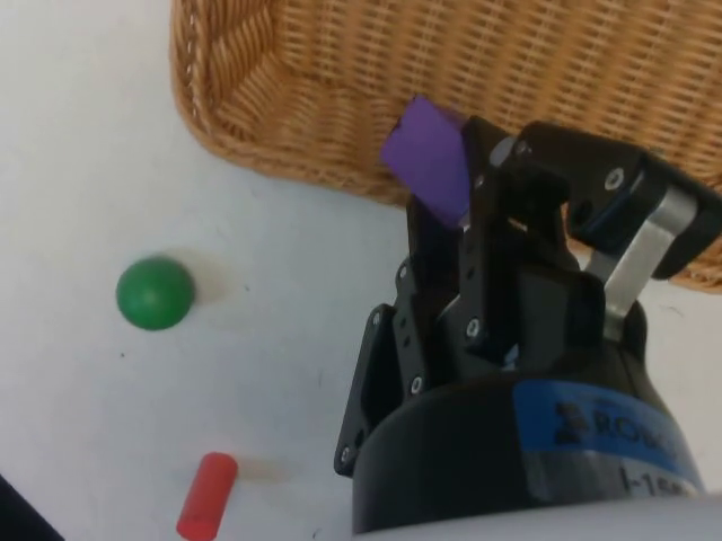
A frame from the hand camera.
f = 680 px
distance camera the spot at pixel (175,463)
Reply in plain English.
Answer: The spot at pixel (175,463) is at a depth of 53.5 centimetres.
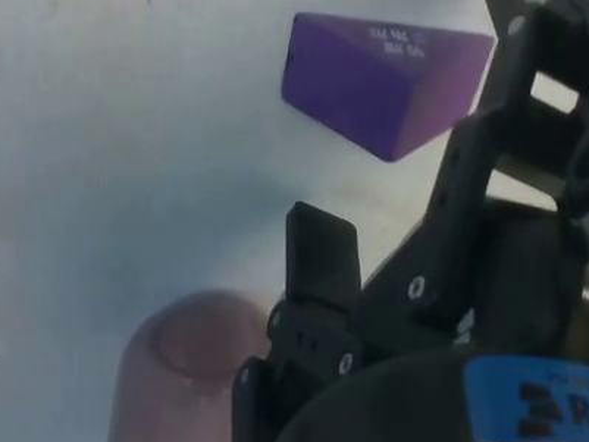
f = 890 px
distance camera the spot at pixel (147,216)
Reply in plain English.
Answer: The spot at pixel (147,216) is at a depth of 29.3 centimetres.
